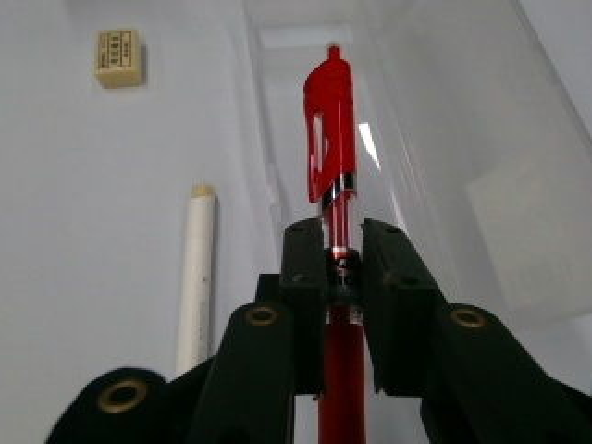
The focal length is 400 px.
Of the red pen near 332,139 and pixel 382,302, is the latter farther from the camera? Nope
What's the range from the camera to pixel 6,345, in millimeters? 176 mm
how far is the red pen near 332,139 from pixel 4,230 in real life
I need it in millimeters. 180 mm
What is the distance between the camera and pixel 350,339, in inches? 3.5 in
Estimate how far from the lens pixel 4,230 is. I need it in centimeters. 19.6 cm
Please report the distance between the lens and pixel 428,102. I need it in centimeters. 23.8 cm
